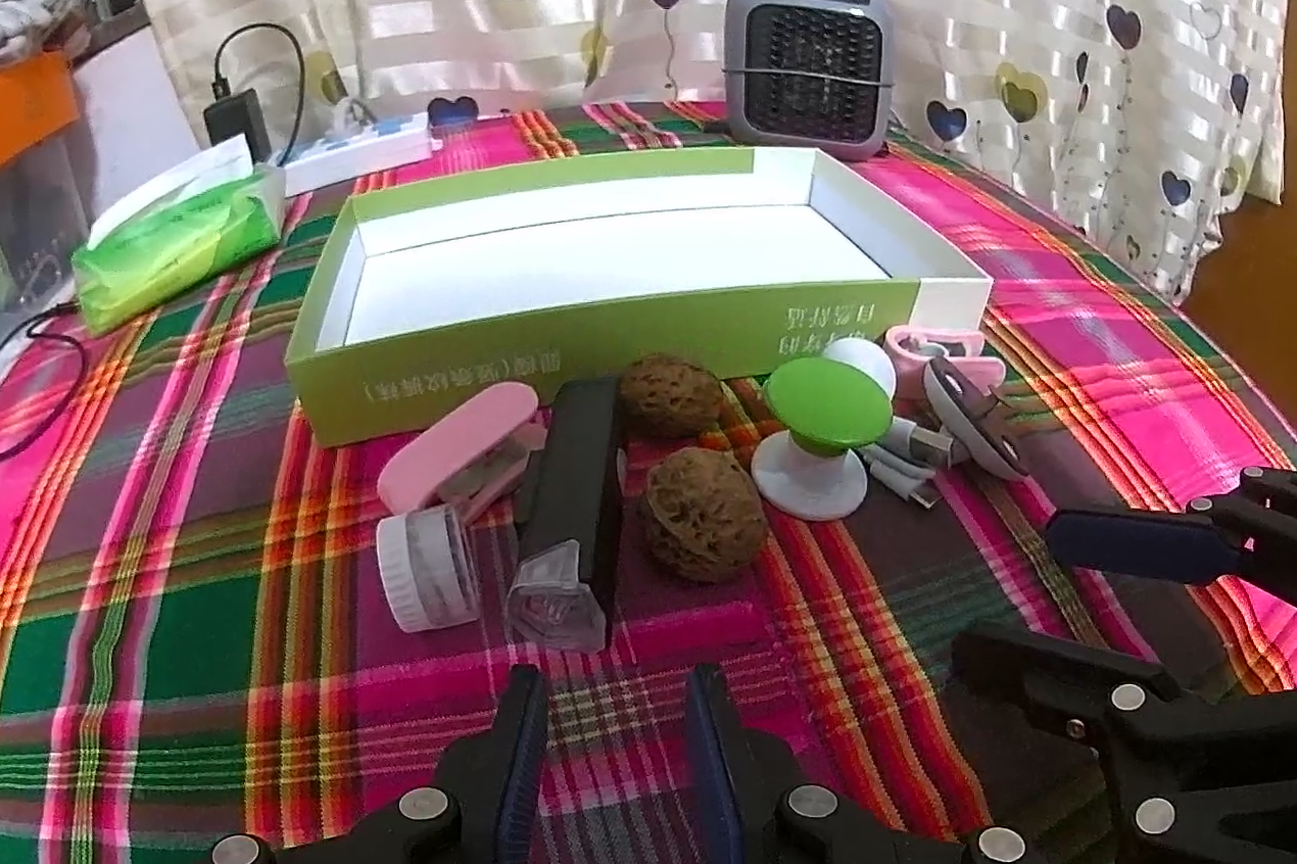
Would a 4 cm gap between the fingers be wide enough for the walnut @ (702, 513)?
Yes
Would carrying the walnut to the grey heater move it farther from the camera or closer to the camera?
Farther
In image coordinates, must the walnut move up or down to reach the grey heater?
Up
